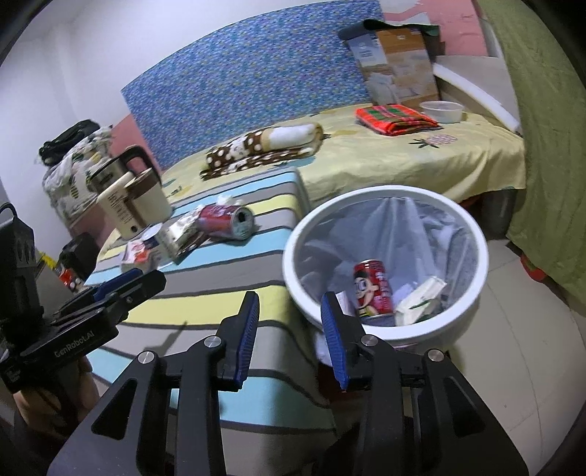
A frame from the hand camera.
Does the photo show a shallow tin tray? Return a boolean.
false
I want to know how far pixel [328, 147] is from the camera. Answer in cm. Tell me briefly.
It's roughly 75.9 centimeters from the lens.
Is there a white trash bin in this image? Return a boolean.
true
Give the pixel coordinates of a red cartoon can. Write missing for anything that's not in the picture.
[374, 293]
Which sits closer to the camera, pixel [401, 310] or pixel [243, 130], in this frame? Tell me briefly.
Pretty sure it's pixel [401, 310].
